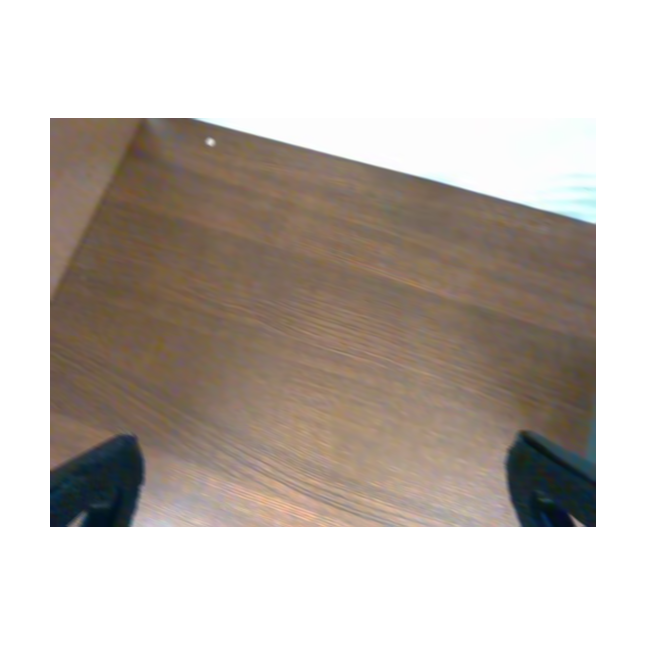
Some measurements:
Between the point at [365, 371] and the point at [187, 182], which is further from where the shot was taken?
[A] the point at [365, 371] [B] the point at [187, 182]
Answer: [B] the point at [187, 182]
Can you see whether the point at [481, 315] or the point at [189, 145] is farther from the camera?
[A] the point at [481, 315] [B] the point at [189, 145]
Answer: [B] the point at [189, 145]
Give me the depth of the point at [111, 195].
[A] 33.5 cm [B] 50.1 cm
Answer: [B] 50.1 cm
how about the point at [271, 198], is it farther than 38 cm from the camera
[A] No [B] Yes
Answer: [B] Yes
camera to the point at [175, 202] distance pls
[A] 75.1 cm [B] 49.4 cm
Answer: [B] 49.4 cm
